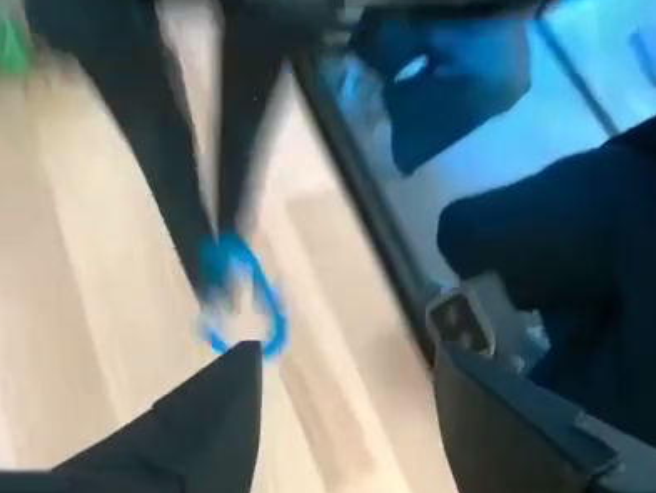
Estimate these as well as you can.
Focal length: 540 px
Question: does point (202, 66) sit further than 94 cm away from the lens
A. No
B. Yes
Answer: A.

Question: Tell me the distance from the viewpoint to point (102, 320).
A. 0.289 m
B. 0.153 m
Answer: A.

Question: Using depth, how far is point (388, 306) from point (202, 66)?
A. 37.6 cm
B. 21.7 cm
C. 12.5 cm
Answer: B.

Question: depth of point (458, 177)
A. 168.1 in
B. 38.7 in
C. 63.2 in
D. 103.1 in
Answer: C.

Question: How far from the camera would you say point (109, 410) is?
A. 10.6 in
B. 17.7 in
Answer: A.

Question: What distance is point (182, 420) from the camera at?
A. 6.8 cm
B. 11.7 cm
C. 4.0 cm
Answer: A.

